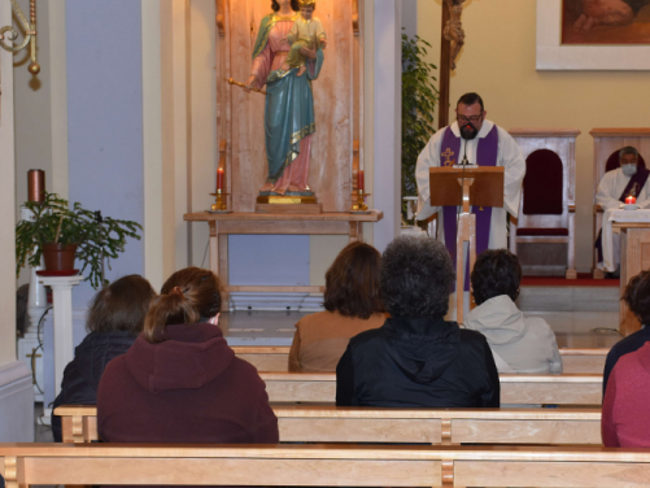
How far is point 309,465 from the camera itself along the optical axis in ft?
8.53

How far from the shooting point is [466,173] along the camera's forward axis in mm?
6636

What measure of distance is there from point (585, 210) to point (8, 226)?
27.8 ft

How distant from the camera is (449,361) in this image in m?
3.31

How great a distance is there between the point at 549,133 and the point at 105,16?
565cm

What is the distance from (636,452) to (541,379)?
143 centimetres

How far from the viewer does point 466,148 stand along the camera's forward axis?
337 inches

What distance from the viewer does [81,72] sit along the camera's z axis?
23.7ft

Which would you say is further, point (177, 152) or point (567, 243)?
point (567, 243)

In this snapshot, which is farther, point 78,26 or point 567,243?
point 567,243

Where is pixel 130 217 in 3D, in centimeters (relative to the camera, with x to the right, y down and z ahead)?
(-131, -18, 728)

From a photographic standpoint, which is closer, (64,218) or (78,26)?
(64,218)

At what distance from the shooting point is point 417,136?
34.8ft

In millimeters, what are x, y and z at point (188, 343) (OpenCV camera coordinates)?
(-373, 274, 2923)

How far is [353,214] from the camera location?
27.1 ft

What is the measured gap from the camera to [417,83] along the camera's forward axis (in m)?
10.7

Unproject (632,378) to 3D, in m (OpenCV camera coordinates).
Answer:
(0.79, 0.35, 2.66)

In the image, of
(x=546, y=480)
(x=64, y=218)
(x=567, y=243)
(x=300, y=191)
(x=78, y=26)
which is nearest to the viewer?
(x=546, y=480)

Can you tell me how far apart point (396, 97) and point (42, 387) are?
3.79m

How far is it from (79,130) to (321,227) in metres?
2.09

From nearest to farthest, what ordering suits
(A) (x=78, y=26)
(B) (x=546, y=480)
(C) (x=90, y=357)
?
(B) (x=546, y=480) → (C) (x=90, y=357) → (A) (x=78, y=26)

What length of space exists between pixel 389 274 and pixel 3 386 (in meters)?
1.91

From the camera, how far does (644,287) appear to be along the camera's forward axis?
11.9 feet
